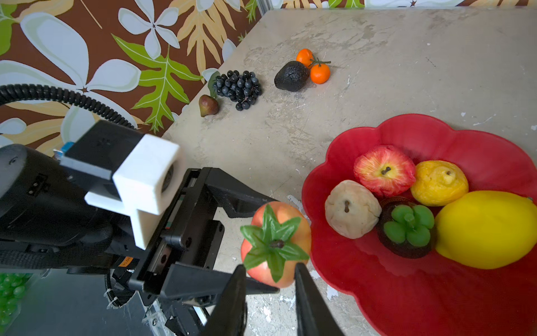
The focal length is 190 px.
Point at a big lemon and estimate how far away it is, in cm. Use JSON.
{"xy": [485, 225], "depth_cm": 18.1}
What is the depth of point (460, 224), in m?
0.20
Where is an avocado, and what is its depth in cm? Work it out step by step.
Location: (291, 77)
Opposite edges: (281, 69), (303, 86)
Span in pixels = √((303 - 281)² + (86 - 69)²) = 28 px
True span ≈ 6.0 cm
Depth = focal length · true span / span in pixels = 190 · 6.0 / 28 = 40.7 cm
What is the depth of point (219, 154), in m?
0.46
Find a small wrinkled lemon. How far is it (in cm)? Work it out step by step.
Location: (440, 186)
Opposite edges: (439, 160), (439, 205)
Span in pixels = 205 - 160 = 45 px
True span ≈ 5.2 cm
Depth = focal length · true span / span in pixels = 190 · 5.2 / 45 = 22.0 cm
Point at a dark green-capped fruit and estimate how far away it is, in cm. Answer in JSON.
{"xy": [405, 225], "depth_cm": 20.8}
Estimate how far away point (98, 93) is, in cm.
47.7
